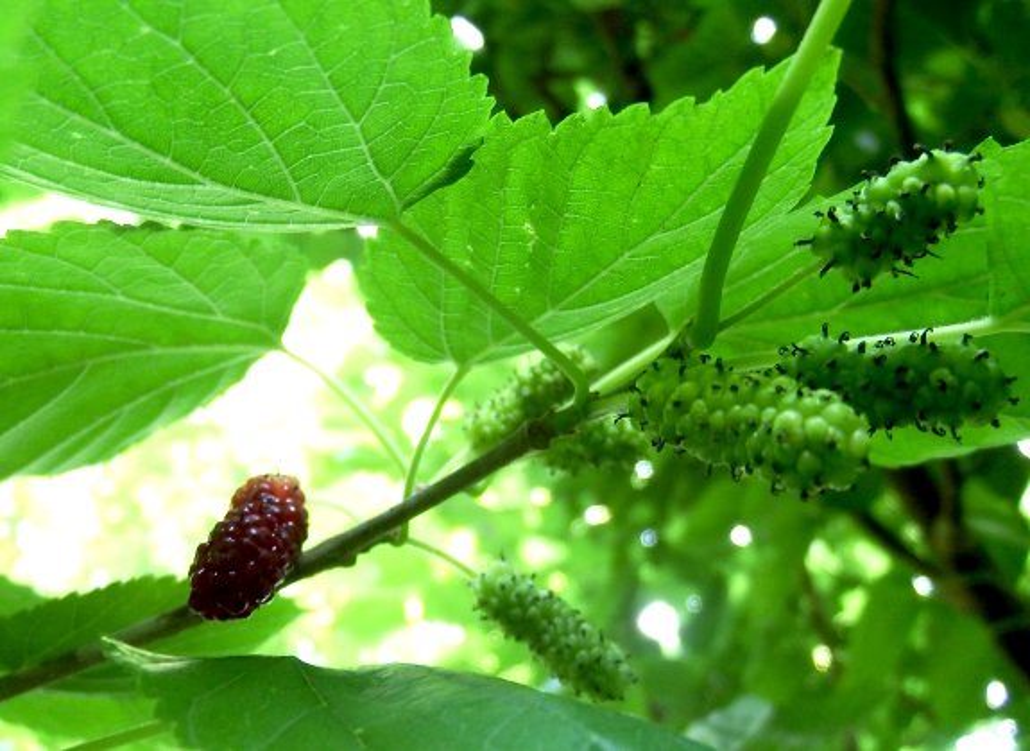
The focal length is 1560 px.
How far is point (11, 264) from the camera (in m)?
0.189
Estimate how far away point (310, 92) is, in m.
0.163
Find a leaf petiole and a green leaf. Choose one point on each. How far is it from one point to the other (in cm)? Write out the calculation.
Leaf petiole: at (497, 309), depth ≈ 18.1 cm
Green leaf: at (584, 217), depth ≈ 18.1 cm
Gap in the image plane ≈ 1.5 cm
Depth gap = 18.1 - 18.1 = 0.0 cm
Distance = √(gap in the image plane² + depth gap²) = √(1.5² + 0.0²) = 1.5 cm
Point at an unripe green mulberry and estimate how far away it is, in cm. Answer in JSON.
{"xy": [753, 425], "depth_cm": 16.0}
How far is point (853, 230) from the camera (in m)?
0.161
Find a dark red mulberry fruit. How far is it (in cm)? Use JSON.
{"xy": [249, 549], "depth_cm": 18.9}
